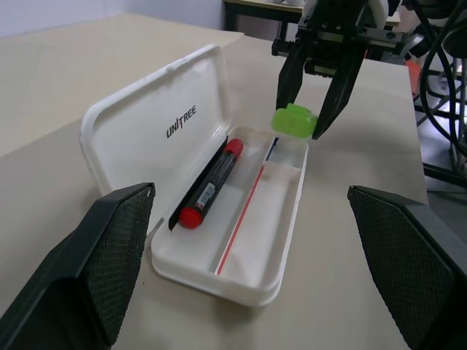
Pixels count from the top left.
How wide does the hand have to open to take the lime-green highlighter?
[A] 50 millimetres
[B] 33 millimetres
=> B
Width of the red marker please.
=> 16 millimetres
